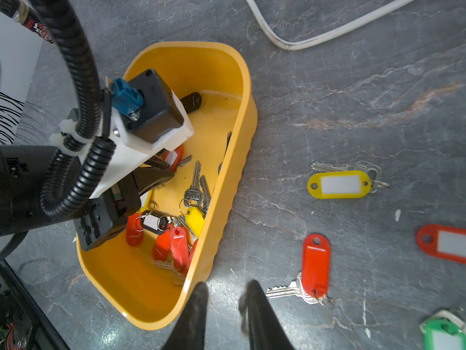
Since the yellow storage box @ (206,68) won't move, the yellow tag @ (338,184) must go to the left in the image to meet it.
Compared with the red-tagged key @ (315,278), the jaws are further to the left in the image.
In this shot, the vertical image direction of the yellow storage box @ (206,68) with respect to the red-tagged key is up.
